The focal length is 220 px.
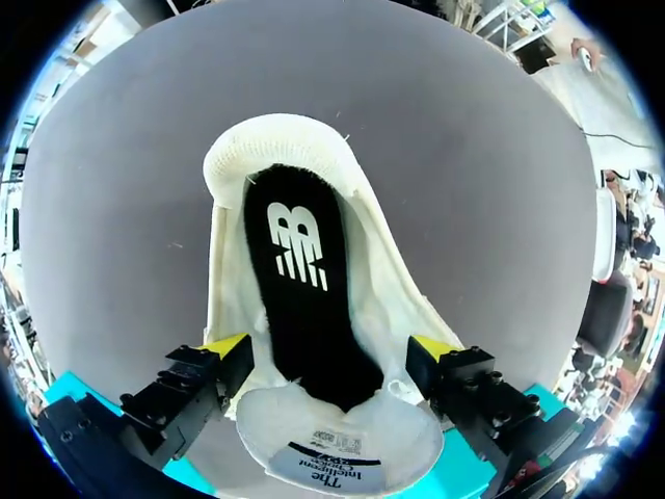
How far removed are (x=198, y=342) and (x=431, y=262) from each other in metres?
0.23

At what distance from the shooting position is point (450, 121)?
16.8 cm

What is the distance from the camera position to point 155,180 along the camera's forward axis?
0.485 ft

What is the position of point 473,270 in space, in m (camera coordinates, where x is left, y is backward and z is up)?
(-0.148, -0.194, -0.017)

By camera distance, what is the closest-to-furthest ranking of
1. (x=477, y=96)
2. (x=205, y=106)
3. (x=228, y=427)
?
(x=205, y=106) < (x=477, y=96) < (x=228, y=427)

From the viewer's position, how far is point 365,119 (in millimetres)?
161

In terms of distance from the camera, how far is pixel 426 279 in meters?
0.19

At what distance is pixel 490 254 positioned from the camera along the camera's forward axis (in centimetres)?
19.4

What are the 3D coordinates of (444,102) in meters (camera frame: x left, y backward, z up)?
(-0.117, -0.164, 0.157)

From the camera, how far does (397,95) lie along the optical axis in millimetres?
159

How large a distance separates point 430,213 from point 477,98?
172mm

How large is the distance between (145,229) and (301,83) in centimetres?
19.6

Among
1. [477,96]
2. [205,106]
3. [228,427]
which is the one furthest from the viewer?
[228,427]

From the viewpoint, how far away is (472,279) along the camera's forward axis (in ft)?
0.64

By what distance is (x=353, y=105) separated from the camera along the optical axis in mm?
158

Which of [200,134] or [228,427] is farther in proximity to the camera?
[228,427]

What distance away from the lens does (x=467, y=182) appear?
179mm

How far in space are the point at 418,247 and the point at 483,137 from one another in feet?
0.51

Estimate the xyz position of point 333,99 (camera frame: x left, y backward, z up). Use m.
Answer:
(-0.002, -0.155, 0.134)

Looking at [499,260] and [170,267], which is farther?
[499,260]

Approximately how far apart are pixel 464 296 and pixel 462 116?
19.3 centimetres

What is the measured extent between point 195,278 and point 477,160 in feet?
0.97
